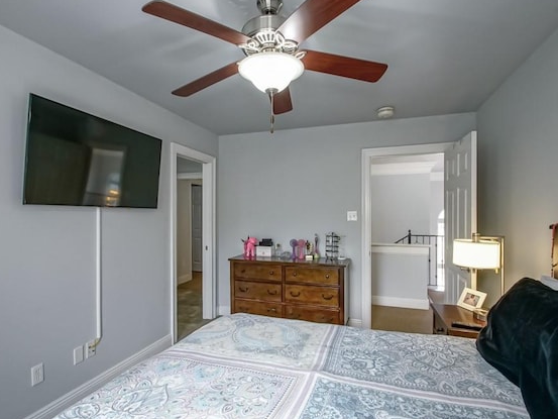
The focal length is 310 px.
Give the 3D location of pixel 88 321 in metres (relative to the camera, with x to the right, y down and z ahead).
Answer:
(-1.37, 0.80, 2.24)

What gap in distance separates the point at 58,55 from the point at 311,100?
6.12 feet

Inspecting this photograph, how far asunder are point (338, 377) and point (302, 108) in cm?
240

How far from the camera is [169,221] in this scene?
3.08 m

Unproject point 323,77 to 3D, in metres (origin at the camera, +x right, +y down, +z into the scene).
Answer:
(0.33, -0.98, 2.29)

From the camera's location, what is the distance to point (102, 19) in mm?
1647

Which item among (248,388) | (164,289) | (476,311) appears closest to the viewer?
(248,388)

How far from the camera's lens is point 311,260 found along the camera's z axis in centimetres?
332

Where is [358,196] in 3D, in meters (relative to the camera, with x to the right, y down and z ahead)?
(0.90, -0.15, 3.47)

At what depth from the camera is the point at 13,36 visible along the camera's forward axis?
1786 millimetres

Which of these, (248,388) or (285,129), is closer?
(248,388)

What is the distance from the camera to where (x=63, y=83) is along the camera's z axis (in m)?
2.07

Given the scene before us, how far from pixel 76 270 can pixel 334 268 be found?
2155 millimetres

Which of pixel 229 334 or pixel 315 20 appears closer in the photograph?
pixel 315 20

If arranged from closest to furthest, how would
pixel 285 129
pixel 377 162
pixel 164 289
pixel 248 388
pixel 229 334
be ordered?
pixel 248 388
pixel 229 334
pixel 164 289
pixel 285 129
pixel 377 162

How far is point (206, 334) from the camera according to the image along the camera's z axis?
5.48 feet

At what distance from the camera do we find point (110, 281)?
244cm

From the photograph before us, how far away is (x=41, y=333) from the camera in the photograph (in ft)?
6.35

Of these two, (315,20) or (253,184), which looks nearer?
(315,20)

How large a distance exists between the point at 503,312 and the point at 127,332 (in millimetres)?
2633

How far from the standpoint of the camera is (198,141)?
358 cm

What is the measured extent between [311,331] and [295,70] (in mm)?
1317

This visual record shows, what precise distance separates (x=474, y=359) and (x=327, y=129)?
2788 millimetres
